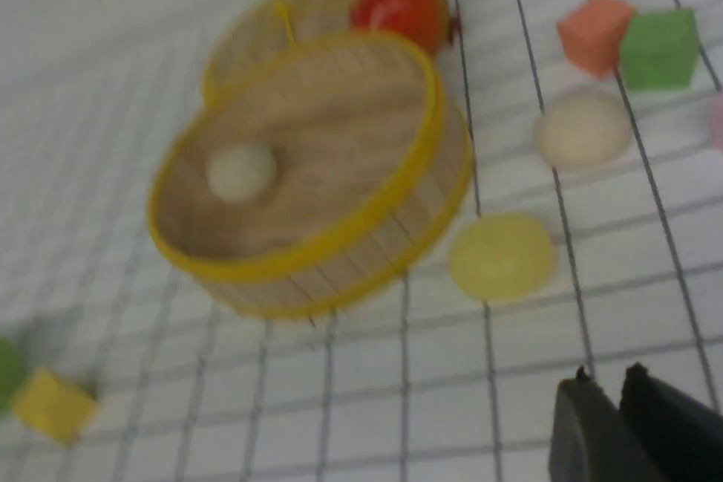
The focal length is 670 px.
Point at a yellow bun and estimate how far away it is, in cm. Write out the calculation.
Location: (502, 256)
Edge pixels: (451, 274), (552, 240)
Span in the image = sqrt((552 - 451)^2 + (274 - 240)^2) = 107 px
True span ≈ 5.7 cm
Depth = focal length * true span / span in the image = 670 * 5.7 / 107 = 35.7 cm
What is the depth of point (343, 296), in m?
0.41
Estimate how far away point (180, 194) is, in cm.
49.7
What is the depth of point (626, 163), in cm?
37.1
